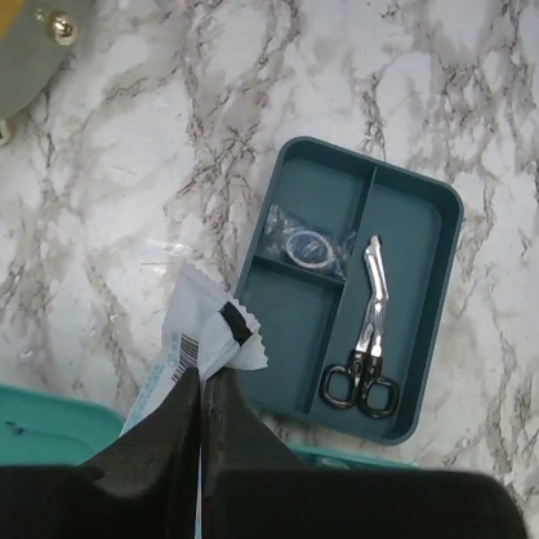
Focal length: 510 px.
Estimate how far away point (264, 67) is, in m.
0.443
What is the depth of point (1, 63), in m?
0.328
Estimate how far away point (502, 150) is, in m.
0.452
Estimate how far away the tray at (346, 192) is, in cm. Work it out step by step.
Physical size ≈ 21.5 cm
Opposite edges: (308, 421), (381, 163)
Size in the image = √((381 − 308)² + (421 − 163)²) = 268 px
Depth = focal length × physical size ÷ size in the image = 510 × 21.5 ÷ 268 = 40.9 cm
